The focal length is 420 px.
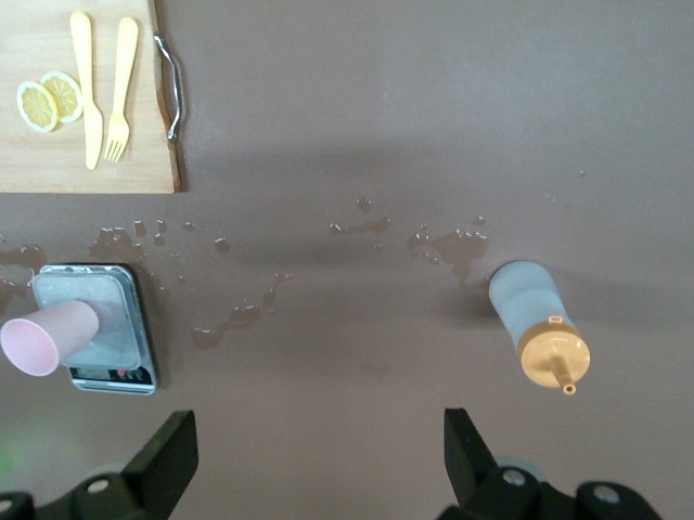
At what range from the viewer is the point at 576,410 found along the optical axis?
524 mm

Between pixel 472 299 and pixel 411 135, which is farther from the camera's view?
pixel 472 299

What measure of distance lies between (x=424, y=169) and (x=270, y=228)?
200 millimetres

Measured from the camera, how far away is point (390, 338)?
0.54 m

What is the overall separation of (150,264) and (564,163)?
529 millimetres

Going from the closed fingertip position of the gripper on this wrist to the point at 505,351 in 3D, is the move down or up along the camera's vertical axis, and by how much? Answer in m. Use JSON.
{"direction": "down", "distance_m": 0.051}

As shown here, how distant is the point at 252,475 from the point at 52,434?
37.2 centimetres

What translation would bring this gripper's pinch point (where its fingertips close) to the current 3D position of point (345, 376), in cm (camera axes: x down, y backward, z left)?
(9.7, -40.9, -0.5)

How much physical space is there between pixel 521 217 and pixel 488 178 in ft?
0.19

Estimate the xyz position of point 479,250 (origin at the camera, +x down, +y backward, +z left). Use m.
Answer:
(-0.013, -0.483, -0.150)

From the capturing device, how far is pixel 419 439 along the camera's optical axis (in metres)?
0.58

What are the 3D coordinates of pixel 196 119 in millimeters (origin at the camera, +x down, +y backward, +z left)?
(-169, -497, 182)

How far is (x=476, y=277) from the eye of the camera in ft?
1.62

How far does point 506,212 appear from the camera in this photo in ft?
1.52

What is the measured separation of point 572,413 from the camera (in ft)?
1.73

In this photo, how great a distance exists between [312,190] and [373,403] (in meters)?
0.30

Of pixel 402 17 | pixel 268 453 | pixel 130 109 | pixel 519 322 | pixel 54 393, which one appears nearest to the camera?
pixel 519 322

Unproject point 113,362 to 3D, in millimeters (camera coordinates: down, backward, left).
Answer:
(144, -594, 337)

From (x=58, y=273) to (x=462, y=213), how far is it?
1.770 feet

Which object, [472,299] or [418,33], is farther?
[472,299]

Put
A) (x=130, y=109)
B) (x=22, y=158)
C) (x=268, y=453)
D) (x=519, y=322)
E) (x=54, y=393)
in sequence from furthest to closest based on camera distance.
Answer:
(x=54, y=393), (x=268, y=453), (x=22, y=158), (x=130, y=109), (x=519, y=322)

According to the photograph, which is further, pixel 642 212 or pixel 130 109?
pixel 130 109

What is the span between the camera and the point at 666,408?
0.50m

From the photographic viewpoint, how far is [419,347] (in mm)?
537

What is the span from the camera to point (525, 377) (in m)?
0.52

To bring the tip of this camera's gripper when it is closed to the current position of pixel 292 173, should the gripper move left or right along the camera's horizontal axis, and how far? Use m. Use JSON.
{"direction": "left", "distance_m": 0.057}

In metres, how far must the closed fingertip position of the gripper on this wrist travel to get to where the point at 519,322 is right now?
0.27
